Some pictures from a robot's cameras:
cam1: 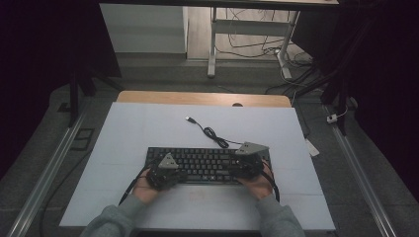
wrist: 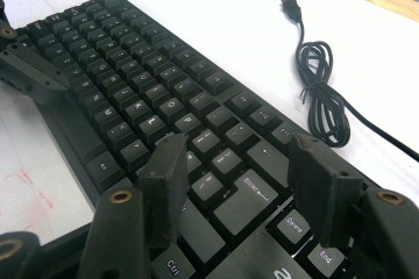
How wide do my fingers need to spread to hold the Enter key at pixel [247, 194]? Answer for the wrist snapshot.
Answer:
1.6 centimetres
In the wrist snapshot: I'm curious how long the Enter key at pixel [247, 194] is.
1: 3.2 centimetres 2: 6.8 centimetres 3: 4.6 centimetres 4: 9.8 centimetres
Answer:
1
